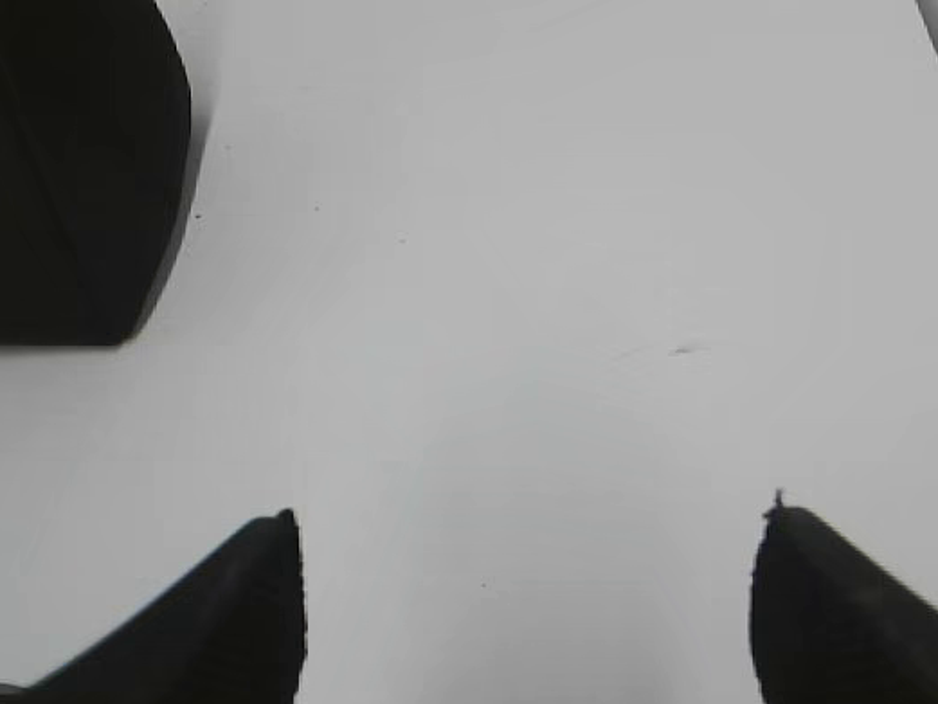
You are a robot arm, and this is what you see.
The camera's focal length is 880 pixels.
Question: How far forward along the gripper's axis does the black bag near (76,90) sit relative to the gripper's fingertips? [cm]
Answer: Roughly 25.6 cm.

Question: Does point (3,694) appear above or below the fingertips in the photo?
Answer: Point (3,694) appears below the fingertips in the photo.

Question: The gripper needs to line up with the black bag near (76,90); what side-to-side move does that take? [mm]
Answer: Around 166 mm to the left.

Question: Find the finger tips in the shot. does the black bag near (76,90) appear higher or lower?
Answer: In the shot, the black bag near (76,90) appears higher than the finger tips.

